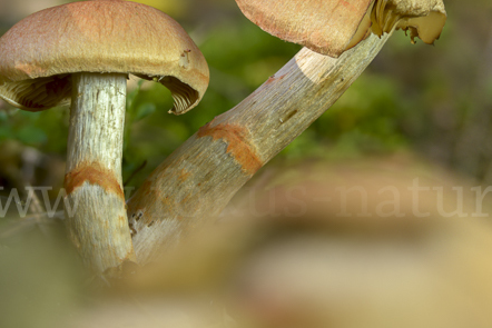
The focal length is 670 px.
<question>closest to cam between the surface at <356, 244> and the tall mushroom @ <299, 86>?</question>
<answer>The surface at <356, 244></answer>
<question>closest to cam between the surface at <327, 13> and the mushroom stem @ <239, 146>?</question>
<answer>The surface at <327, 13></answer>
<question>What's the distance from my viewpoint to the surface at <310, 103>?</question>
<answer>20.5 centimetres</answer>
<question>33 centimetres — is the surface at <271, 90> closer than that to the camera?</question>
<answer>Yes</answer>
